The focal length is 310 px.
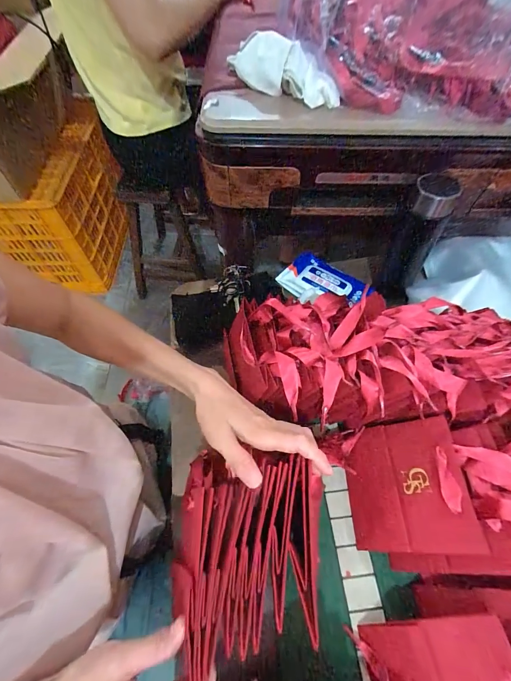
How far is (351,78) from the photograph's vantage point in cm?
37.7

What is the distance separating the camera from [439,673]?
0.983ft

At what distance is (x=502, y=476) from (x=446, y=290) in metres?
0.291

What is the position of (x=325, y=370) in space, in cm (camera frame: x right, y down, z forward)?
(8.2, 3.6, 36.3)

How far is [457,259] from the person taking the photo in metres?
0.546

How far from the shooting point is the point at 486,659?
0.955 feet

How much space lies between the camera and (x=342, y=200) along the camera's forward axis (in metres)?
0.473

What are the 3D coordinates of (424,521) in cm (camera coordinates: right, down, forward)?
(19.0, 20.4, 34.8)

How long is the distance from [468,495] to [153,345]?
387 mm

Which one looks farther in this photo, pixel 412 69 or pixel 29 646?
pixel 412 69

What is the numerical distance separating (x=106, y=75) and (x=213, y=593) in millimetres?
1006

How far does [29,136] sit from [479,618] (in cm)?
152.3

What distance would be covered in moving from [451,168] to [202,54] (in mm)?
524

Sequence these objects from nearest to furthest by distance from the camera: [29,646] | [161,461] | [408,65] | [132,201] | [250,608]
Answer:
[250,608] < [29,646] < [408,65] < [161,461] < [132,201]

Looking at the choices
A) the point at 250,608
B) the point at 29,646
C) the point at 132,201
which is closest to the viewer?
the point at 250,608

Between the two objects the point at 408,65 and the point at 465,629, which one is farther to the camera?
the point at 408,65

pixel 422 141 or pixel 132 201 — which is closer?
pixel 422 141

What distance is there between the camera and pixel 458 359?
0.388 metres

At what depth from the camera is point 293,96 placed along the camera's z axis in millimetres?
421

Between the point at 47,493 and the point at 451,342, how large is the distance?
18.06 inches

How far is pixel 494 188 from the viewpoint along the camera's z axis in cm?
45.2

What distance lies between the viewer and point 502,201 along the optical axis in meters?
0.469

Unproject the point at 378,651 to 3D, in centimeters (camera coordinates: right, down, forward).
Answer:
(12.8, 32.4, 32.1)
